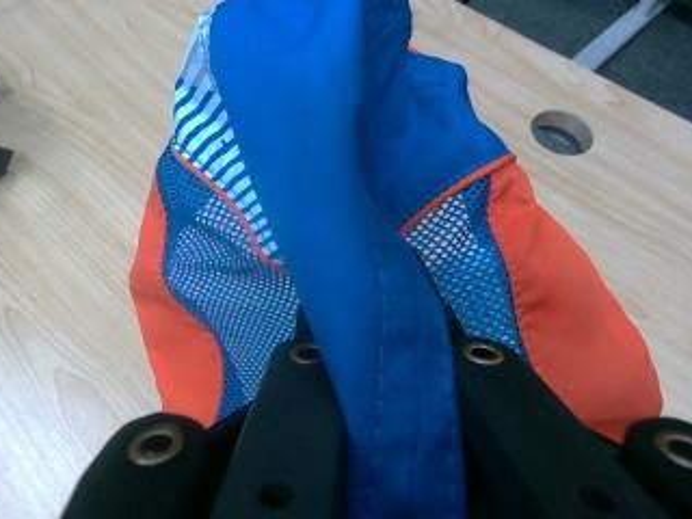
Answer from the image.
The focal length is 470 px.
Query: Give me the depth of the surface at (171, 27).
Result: 43.7 centimeters
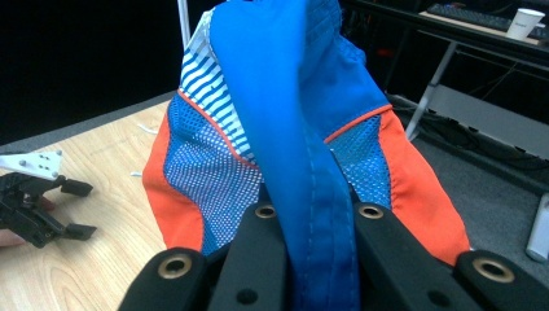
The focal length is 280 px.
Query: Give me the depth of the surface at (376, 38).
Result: 194.4 centimeters
